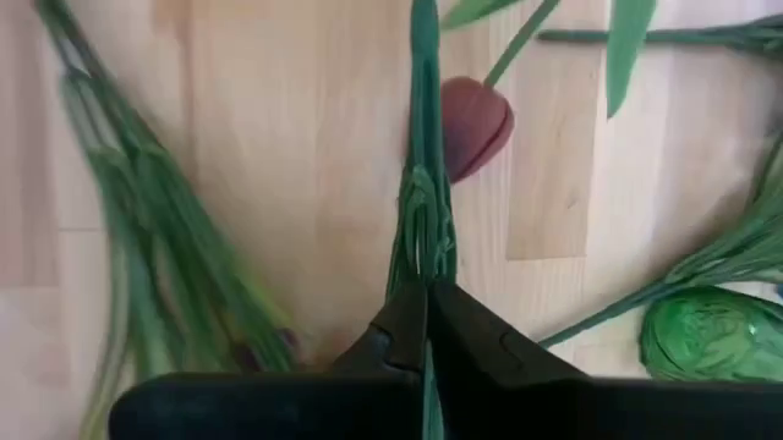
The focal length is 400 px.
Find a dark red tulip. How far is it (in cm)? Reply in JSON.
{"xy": [477, 109], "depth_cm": 17.9}
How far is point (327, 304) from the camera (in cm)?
17.5
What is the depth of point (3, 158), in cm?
13.6
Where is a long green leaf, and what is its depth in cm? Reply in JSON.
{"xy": [620, 53], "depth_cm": 20.1}
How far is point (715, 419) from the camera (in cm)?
3.5
